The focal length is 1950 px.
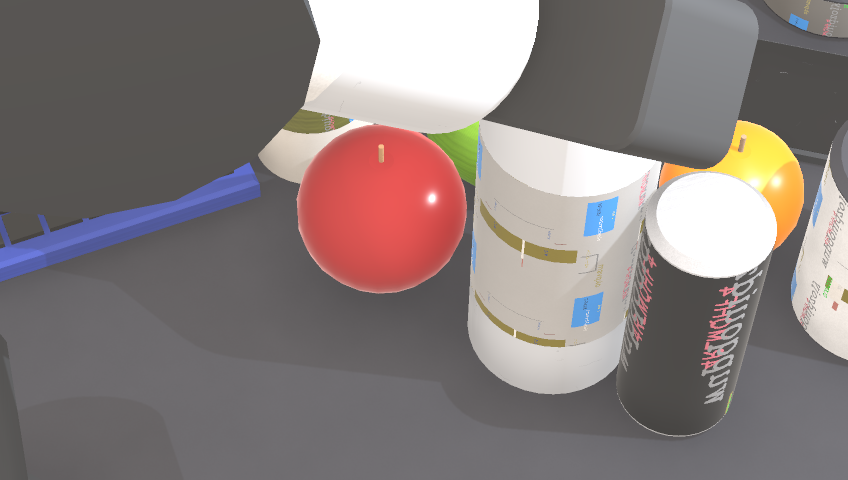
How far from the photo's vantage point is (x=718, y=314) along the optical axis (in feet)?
2.601

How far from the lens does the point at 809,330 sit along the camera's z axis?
902mm

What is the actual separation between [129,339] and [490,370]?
0.168 m

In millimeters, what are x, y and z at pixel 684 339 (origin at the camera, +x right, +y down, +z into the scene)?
(108, 41, 809)

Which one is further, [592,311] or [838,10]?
[838,10]

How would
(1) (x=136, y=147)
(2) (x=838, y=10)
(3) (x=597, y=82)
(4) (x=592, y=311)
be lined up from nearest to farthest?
(1) (x=136, y=147) < (3) (x=597, y=82) < (4) (x=592, y=311) < (2) (x=838, y=10)

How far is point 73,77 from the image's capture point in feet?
1.317

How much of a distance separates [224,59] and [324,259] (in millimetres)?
480

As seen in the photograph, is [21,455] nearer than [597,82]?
No

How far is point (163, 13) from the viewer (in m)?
0.393

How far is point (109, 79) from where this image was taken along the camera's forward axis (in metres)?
0.405

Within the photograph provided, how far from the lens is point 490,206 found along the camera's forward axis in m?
0.803

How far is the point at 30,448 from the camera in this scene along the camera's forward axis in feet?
2.852

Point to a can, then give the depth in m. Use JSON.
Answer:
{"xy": [693, 301], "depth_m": 0.786}

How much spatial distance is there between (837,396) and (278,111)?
524 millimetres

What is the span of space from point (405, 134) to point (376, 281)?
0.069m

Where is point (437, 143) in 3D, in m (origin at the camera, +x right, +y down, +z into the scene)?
(0.006, -0.046, 0.925)

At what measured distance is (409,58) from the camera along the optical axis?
0.490 meters
